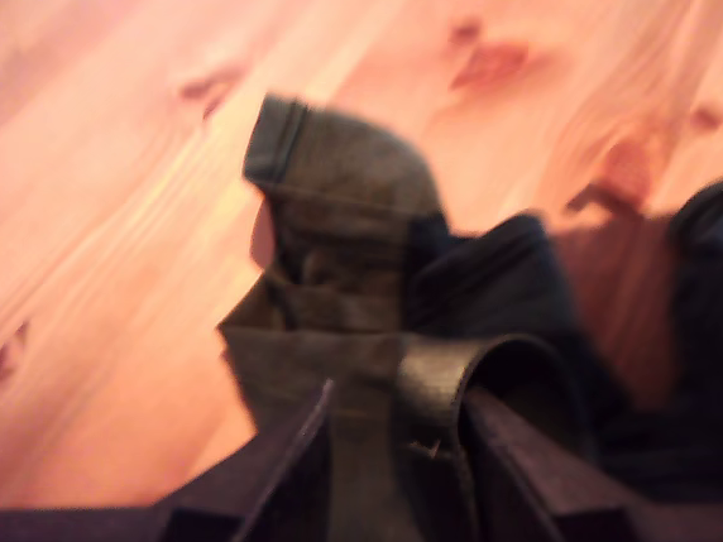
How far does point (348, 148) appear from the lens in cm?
21.0

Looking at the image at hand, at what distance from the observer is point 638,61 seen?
9.59 inches

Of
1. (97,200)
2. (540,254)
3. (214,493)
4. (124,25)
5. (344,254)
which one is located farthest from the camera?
(124,25)

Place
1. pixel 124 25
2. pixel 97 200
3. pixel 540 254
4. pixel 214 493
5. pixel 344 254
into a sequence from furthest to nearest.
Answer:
pixel 124 25, pixel 97 200, pixel 344 254, pixel 540 254, pixel 214 493

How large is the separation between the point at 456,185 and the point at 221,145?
10.7cm

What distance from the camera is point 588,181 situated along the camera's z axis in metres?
0.22

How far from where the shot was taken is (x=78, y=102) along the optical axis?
0.949 feet

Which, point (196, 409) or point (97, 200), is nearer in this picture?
point (196, 409)

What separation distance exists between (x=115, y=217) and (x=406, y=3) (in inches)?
6.89

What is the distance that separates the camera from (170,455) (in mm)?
187

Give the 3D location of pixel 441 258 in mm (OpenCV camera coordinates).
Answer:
(25, -4, 177)

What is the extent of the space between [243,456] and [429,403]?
4.5cm

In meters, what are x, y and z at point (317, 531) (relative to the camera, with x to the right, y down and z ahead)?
(-0.008, 0.051, 0.112)

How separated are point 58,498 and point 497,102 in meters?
0.22

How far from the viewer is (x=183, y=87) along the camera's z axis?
28.3 centimetres

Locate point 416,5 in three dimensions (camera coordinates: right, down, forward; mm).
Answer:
(28, -133, 288)

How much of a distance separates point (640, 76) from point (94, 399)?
248 millimetres

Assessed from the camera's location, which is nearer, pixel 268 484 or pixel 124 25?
pixel 268 484

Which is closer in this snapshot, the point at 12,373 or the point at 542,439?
the point at 542,439

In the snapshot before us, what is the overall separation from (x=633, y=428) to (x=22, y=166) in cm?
27.6

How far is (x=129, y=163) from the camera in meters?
0.26

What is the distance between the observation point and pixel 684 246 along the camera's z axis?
19.0cm

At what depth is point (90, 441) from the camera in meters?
0.19
